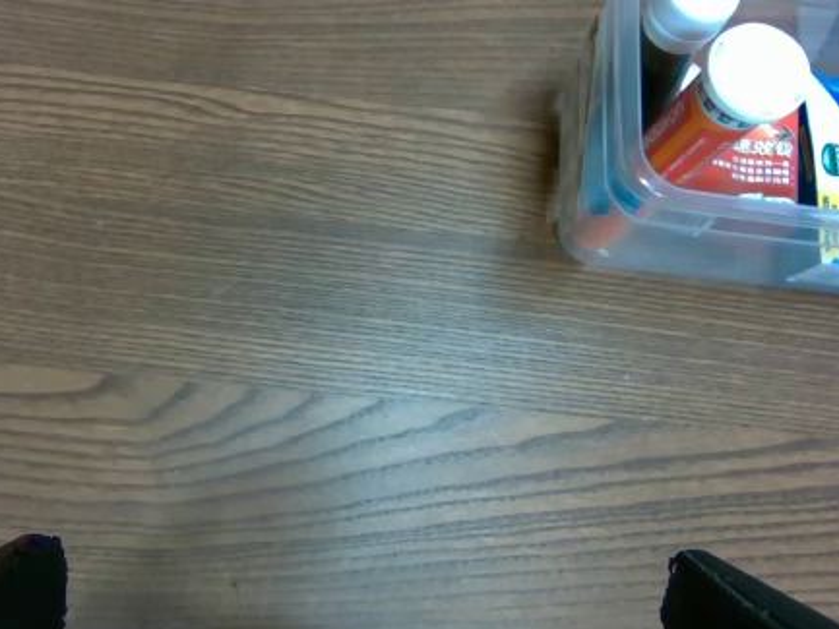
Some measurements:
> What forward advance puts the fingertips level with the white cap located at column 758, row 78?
About 6.0 in
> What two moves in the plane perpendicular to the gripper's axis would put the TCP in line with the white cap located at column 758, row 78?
5.1 in to the right; 2.5 in up
